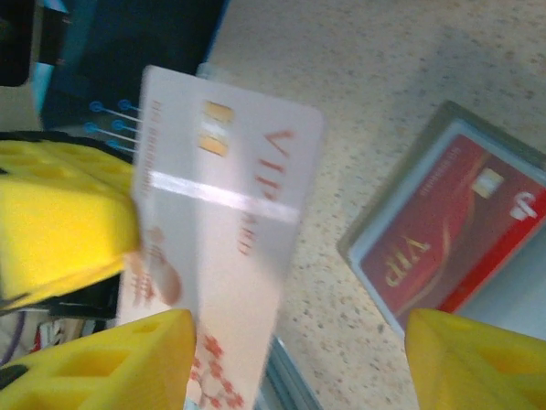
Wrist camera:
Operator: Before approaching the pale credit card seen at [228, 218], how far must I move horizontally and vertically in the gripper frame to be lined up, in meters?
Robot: 0.017 m to the left; 0.030 m up
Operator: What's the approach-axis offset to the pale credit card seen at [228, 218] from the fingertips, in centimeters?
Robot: 0.5 cm
